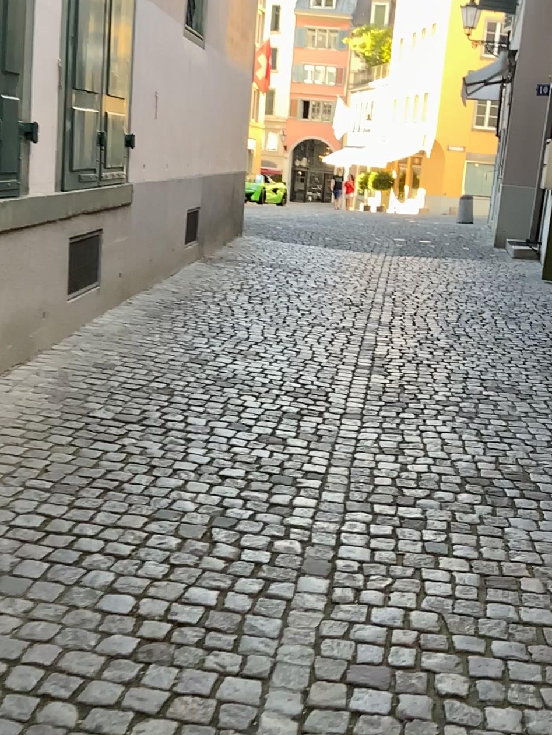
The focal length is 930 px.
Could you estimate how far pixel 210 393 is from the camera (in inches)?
180

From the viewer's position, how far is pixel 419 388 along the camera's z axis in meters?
4.96

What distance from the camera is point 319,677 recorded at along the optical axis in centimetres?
228

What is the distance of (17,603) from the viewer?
8.23 ft

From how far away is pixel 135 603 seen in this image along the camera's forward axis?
8.39 ft

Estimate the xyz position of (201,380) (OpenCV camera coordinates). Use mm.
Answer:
(-379, 64, 4761)

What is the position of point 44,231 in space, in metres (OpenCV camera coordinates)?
(-1.22, -0.72, 4.93)

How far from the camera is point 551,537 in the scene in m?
3.17

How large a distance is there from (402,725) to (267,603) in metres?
0.63

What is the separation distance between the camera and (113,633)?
7.86 ft

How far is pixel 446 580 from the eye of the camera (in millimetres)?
2805

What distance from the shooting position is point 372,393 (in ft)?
15.9

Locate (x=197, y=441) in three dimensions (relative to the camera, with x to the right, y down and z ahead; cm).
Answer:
(-33, 31, 392)
